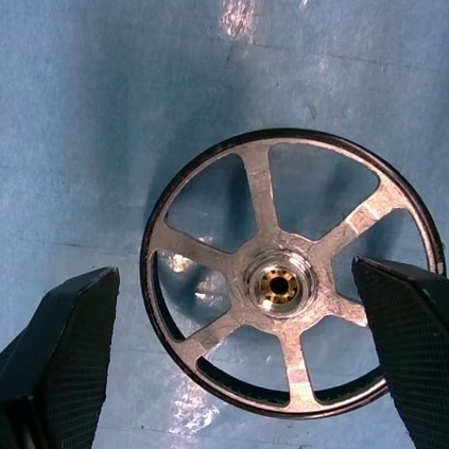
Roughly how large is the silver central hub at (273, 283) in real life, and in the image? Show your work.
Real span ≈ 1.7 cm
Endpoints: (246, 283), (314, 283)
Span in pixels = 314 - 246 = 68 px
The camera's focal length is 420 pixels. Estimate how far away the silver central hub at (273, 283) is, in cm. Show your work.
Distance = focal length × real span / span in pixels = 420 × 1.7 / 68 = 10.5 cm
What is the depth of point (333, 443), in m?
0.159
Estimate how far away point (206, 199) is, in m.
0.133
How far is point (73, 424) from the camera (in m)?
0.073
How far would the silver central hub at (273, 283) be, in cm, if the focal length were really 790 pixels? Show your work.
Distance = focal length × real span / span in pixels = 790 × 1.7 / 68 = 19.8 cm
